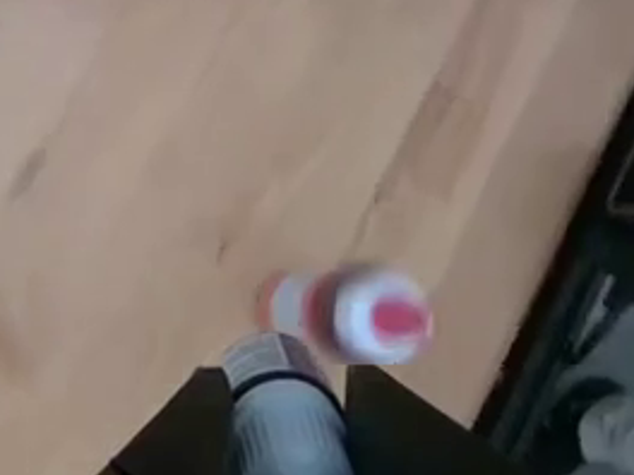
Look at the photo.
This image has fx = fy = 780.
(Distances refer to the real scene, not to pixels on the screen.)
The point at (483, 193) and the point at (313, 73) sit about 10.4 cm from each other.
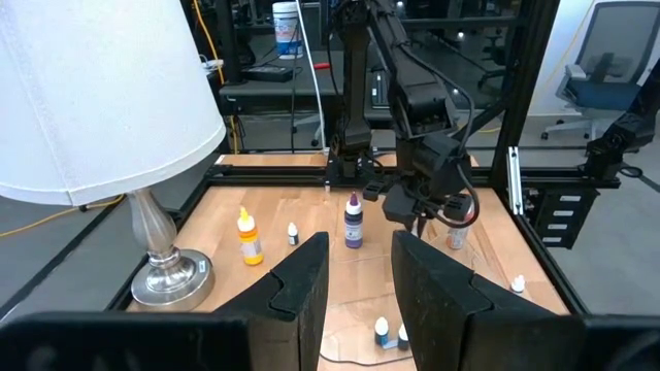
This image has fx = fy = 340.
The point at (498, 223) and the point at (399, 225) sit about 21.6 cm from each other.
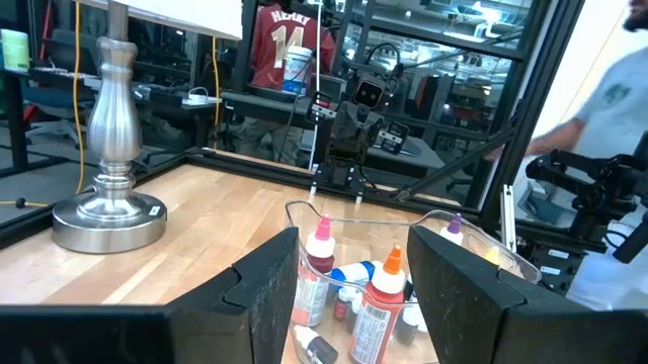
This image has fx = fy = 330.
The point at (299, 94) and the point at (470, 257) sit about 140.5 cm from each other.
